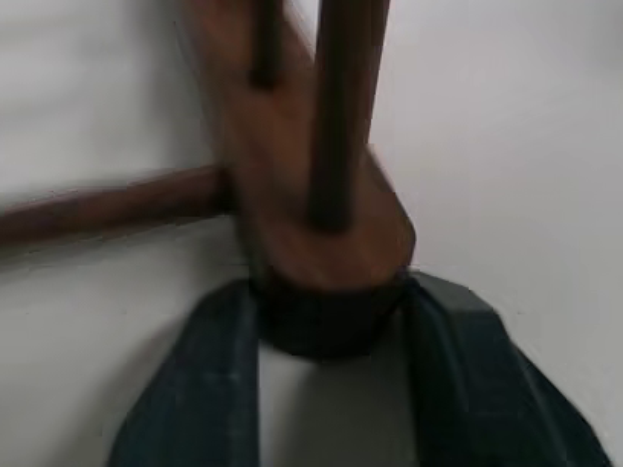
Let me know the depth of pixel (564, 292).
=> 111 mm
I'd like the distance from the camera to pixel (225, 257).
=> 110 mm
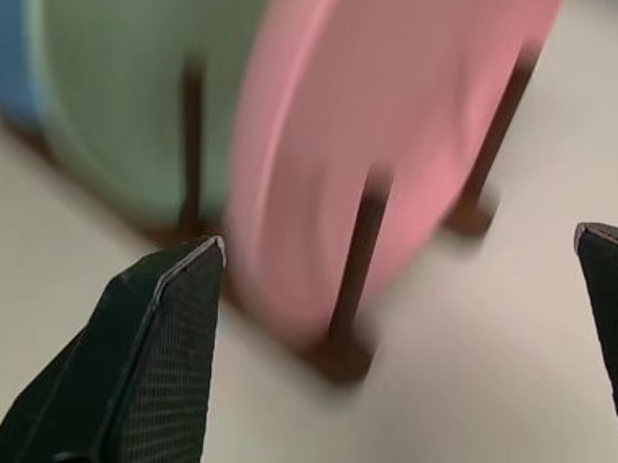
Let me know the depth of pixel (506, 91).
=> 256 mm
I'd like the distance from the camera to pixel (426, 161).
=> 240 mm
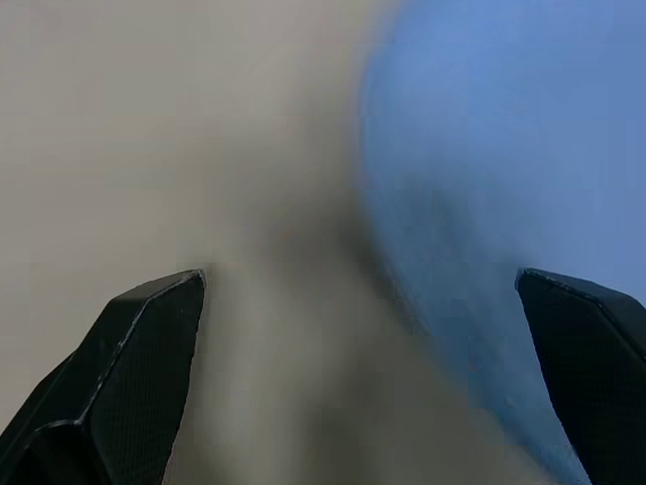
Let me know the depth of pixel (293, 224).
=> 117 mm
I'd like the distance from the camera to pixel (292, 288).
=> 110 mm
